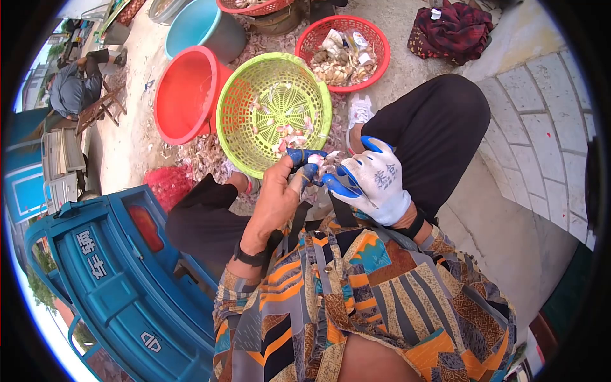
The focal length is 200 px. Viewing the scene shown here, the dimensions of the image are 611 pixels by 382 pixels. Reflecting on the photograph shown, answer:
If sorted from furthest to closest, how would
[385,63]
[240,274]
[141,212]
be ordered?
[141,212], [385,63], [240,274]

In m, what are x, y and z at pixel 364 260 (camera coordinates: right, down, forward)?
(0.085, 0.101, 0.251)

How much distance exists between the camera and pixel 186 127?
763 mm

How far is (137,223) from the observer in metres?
0.548

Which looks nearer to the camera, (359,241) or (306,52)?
(359,241)

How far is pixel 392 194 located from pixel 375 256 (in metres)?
0.096

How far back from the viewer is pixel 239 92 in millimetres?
540

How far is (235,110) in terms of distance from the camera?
0.565 meters

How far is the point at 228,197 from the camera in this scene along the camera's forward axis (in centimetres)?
70.2

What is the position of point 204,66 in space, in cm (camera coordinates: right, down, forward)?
(-49.6, -60.7, 75.3)

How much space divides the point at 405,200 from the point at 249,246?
10.44 inches

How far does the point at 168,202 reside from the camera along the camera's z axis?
35.89 inches

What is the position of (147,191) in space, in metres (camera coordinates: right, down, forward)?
(-0.635, 0.012, 0.610)

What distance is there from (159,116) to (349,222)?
84.9cm

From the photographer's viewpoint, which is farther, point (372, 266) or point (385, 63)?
point (385, 63)

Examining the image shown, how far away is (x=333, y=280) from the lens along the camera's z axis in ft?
0.769

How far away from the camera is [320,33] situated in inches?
24.81

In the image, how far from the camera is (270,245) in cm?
37.0

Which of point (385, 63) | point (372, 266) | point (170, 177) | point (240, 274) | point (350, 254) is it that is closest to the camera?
point (372, 266)

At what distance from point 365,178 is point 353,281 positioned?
141 mm

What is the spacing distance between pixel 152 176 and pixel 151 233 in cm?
55.5

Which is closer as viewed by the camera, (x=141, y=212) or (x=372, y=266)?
(x=372, y=266)

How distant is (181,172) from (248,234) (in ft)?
3.021
